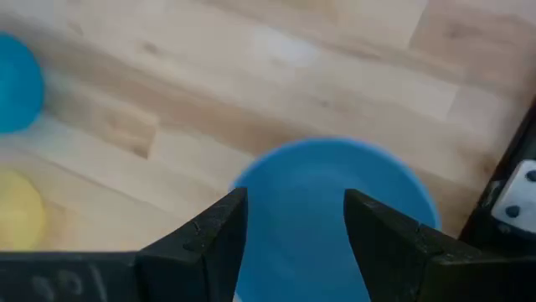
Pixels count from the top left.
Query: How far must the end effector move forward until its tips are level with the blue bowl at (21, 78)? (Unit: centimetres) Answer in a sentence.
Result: The approach depth from the fingertips to the blue bowl at (21, 78) is about 18 cm.
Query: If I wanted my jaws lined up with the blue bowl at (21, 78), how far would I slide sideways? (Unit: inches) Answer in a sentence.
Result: Measured sideways from the fingers, the position of the blue bowl at (21, 78) is 10 in left.
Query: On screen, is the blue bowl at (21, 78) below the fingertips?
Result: No.
